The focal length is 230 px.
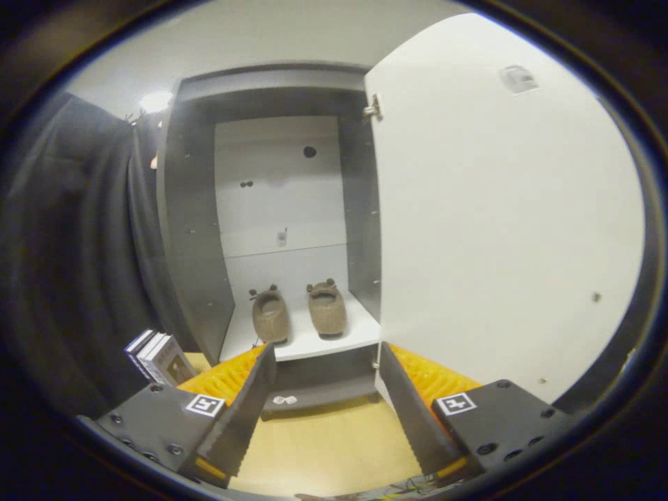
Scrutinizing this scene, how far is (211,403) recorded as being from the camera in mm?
58

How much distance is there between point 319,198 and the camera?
58.3 cm

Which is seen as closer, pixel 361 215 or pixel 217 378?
pixel 217 378

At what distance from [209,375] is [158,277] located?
839mm

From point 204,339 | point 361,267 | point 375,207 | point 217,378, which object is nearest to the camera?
point 217,378

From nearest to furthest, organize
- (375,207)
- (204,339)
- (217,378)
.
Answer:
(217,378)
(204,339)
(375,207)

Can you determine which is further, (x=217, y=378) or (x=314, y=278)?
(x=314, y=278)

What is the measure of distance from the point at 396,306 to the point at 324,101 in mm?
525

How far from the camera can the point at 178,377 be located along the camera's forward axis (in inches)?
17.31

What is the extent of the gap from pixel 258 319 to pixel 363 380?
1.125 feet

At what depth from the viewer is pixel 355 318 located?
1.642 feet

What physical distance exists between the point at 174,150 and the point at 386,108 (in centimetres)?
32.8

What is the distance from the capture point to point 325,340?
41.7cm

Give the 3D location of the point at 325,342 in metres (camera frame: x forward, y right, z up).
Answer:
(0.412, -0.017, -0.204)

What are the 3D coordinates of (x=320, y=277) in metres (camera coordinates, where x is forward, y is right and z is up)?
(0.639, -0.038, -0.089)

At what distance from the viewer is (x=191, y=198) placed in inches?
12.67

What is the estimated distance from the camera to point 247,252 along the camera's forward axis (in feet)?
1.869

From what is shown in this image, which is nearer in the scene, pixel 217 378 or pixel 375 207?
pixel 217 378

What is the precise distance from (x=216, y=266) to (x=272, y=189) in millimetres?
258

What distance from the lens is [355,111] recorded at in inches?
16.14

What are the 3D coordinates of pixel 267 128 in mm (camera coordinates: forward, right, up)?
(499, -173, 368)

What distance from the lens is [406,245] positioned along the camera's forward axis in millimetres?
321

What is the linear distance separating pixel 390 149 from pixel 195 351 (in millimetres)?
1007
